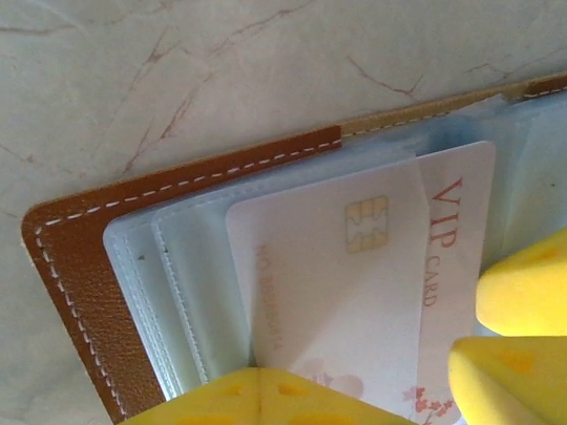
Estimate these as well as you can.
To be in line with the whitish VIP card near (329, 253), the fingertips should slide 0.5 inches to the right.
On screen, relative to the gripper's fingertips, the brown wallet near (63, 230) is higher.
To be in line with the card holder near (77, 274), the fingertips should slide 1.3 inches to the left.
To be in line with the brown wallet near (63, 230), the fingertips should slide 1.3 inches to the left.
